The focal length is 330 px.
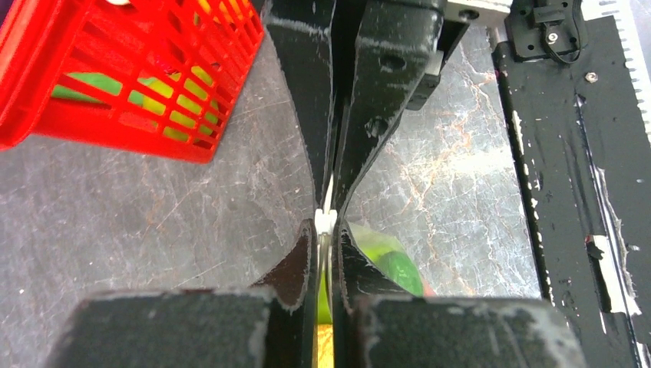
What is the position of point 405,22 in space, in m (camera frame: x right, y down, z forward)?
(0.020, -0.044, 0.089)

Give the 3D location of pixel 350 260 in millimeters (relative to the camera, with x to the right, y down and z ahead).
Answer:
(6, 22, 97)

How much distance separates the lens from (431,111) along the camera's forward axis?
351 millimetres

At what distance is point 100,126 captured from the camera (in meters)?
0.213

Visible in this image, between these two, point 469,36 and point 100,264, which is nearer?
point 469,36

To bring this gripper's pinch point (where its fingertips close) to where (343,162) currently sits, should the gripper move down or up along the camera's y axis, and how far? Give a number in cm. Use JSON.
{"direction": "up", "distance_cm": 2.8}

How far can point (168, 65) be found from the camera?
0.869 feet

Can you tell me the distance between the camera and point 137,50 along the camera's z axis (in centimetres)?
21.7

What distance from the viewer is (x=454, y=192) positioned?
1.102ft

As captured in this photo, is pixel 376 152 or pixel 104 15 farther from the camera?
pixel 104 15

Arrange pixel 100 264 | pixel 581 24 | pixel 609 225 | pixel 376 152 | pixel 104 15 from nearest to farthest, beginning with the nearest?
pixel 376 152, pixel 104 15, pixel 609 225, pixel 581 24, pixel 100 264

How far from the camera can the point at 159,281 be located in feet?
1.215

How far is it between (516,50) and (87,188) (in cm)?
51.3

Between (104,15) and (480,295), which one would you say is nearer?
(104,15)

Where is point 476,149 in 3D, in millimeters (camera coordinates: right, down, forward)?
(149, -36, 339)

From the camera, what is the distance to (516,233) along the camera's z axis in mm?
321

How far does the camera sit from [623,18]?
33.3 centimetres

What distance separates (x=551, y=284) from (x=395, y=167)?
18.3cm

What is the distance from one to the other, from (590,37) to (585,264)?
0.227 meters

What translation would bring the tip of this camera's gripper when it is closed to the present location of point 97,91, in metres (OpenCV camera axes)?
(-0.138, -0.075, 0.048)

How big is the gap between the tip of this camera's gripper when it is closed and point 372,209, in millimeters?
202

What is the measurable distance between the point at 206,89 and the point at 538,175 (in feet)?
1.088

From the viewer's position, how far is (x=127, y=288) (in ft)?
1.232

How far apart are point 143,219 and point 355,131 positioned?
34.8 cm

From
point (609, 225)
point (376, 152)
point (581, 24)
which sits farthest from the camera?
point (581, 24)

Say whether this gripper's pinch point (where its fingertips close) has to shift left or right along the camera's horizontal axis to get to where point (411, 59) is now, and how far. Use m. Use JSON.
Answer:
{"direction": "right", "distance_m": 0.024}

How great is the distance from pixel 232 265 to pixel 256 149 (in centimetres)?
13.1
